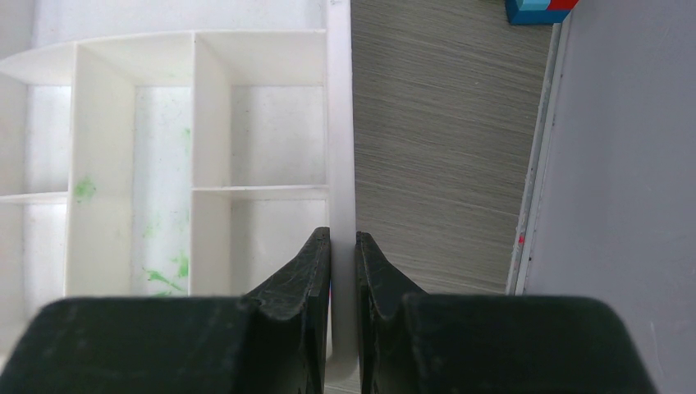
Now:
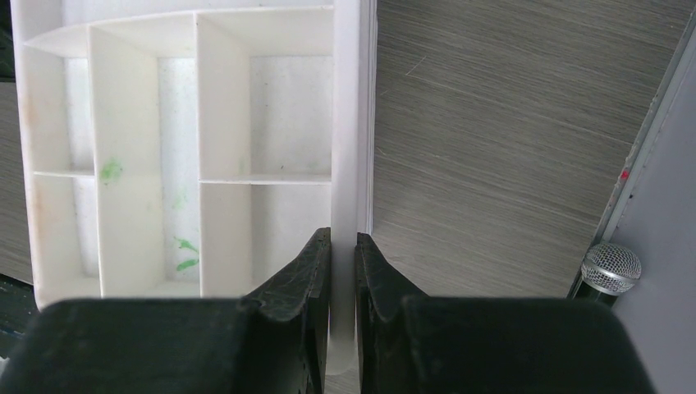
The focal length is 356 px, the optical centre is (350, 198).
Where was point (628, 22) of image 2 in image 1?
[495, 113]
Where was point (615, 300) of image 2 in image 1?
hidden
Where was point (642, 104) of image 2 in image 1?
[520, 179]
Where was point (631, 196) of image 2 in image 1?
[530, 259]
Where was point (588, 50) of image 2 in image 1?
[468, 137]
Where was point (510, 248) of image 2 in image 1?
hidden
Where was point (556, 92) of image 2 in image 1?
[448, 174]
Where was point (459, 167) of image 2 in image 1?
hidden
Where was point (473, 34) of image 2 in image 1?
[368, 129]
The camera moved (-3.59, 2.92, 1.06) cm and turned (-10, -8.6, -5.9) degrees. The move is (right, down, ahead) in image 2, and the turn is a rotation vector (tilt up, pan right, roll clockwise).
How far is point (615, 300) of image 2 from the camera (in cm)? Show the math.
In image 1: hidden, so can't triangulate
Depth ≈ 38.0 cm
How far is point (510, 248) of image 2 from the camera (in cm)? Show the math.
In image 1: hidden, so can't triangulate
Depth ≈ 38.2 cm
